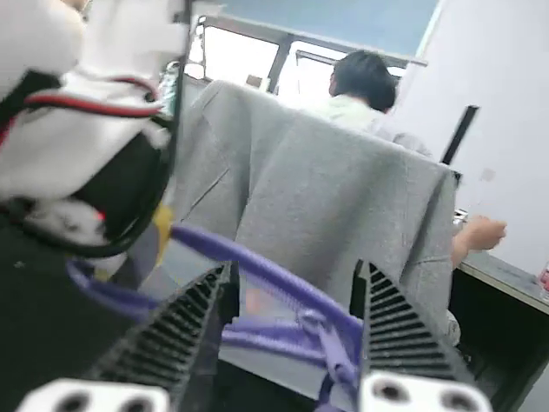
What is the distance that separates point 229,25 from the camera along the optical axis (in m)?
2.063

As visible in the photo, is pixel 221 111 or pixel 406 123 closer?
pixel 221 111

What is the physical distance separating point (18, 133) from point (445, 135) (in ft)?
5.068

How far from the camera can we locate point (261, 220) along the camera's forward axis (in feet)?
2.151

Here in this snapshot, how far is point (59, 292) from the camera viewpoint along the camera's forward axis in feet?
1.072

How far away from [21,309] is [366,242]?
1.504 feet

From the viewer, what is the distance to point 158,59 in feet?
0.460

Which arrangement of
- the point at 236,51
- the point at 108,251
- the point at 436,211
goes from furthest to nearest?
the point at 236,51
the point at 436,211
the point at 108,251

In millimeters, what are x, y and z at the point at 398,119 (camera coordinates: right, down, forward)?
(491, -343, 1569)

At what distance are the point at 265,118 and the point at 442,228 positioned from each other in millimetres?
337

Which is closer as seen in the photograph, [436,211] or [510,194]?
[436,211]

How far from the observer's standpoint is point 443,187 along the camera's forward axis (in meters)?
0.586

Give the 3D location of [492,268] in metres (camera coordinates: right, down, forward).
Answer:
(0.642, 0.182, 1.174)

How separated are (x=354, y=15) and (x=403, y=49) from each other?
0.914 feet

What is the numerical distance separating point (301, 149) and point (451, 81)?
3.550ft

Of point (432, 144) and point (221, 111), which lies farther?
point (432, 144)

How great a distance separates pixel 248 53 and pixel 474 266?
4.761ft

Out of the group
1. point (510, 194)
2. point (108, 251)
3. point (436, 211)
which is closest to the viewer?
point (108, 251)

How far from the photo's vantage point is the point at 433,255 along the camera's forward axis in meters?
0.586

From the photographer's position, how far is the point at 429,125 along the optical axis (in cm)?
149.5

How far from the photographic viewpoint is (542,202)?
1294 mm

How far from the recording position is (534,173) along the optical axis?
1309 millimetres

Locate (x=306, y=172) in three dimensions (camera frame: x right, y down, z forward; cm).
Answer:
(5.1, -5.4, 63.6)
